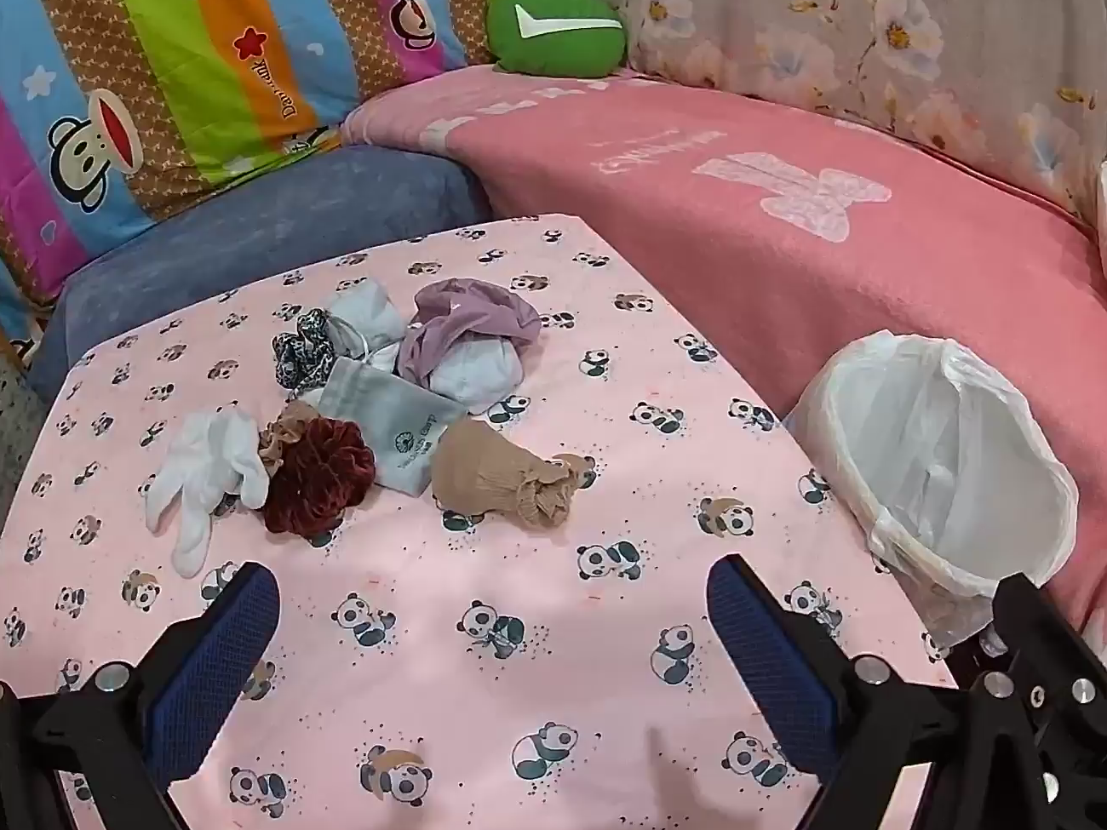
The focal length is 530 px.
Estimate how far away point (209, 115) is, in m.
0.763
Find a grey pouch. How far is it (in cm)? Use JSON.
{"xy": [398, 417], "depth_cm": 34.1}
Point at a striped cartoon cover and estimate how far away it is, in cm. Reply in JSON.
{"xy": [134, 37], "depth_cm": 55.8}
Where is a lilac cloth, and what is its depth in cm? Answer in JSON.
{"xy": [455, 306], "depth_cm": 32.9}
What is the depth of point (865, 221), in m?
0.456
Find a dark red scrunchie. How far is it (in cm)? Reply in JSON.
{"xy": [328, 471], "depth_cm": 30.2}
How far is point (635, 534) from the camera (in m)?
0.283
